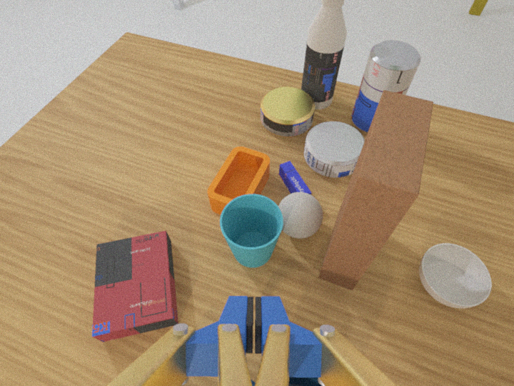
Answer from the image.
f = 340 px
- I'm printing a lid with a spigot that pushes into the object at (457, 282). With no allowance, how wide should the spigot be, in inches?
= 3
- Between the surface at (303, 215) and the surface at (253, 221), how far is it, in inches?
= 3
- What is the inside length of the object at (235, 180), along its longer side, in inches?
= 3
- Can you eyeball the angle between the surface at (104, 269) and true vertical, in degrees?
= 90
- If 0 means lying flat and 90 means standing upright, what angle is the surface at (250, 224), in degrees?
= 82
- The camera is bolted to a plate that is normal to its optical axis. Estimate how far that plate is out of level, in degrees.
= 34
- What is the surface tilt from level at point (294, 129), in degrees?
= 90
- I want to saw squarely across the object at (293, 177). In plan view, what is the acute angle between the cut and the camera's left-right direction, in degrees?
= 24
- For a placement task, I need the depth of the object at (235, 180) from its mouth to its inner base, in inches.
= 1
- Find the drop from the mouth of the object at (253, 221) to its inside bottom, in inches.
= 3
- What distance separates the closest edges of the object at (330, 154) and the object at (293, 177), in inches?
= 1
